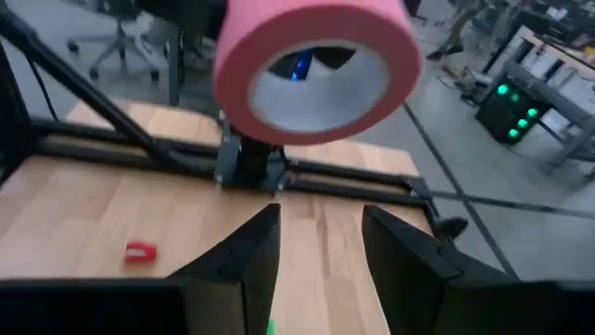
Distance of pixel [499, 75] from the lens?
Approximately 126.4 inches.

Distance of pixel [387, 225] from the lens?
Approximately 3.4 inches.

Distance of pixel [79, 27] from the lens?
Approximately 91.3 inches.

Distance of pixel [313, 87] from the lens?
Approximately 4.1 inches.

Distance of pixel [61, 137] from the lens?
Approximately 19.7 inches.

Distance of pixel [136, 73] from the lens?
Approximately 82.3 inches.

